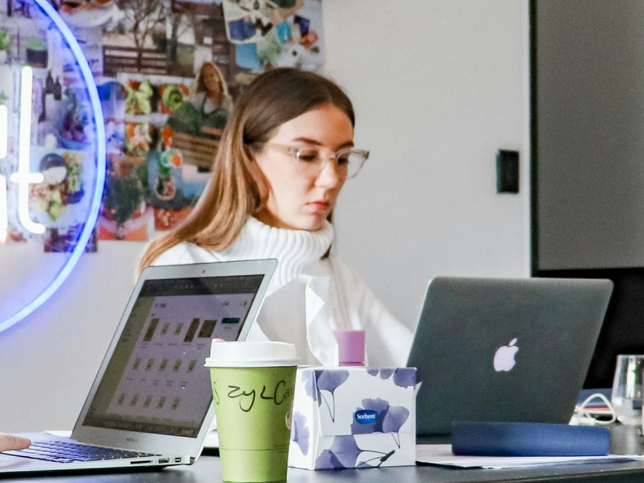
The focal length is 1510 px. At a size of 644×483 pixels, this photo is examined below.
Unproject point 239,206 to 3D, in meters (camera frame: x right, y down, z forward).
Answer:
(-0.15, -0.06, 2.84)

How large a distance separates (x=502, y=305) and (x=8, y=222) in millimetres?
1902

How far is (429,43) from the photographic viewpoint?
4.18 meters

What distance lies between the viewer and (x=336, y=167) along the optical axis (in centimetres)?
288

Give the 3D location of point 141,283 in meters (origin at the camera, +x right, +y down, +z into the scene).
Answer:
(-0.23, 0.05, 1.94)

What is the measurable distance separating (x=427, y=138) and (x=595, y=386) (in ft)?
3.40

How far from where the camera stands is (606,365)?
463cm

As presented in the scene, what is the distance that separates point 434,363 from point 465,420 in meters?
0.10

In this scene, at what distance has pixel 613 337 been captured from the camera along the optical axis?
15.0ft

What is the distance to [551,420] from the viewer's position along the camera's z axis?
2010 mm

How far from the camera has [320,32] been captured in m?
4.00

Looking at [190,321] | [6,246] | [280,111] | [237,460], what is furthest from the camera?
[6,246]

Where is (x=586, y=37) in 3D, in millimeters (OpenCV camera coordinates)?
(938, -725, 5337)

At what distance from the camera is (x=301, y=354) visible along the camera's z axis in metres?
2.63

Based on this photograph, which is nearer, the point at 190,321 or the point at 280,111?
the point at 190,321

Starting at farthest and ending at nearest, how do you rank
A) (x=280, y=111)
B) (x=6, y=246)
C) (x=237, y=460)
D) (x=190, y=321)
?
(x=6, y=246)
(x=280, y=111)
(x=190, y=321)
(x=237, y=460)

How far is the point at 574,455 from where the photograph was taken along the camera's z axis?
66.0 inches

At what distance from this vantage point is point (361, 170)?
403 cm

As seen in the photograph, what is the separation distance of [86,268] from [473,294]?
6.35ft

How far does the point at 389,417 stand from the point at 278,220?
4.48 ft

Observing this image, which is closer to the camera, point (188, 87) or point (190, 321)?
point (190, 321)

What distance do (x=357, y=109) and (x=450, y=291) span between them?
2.22m
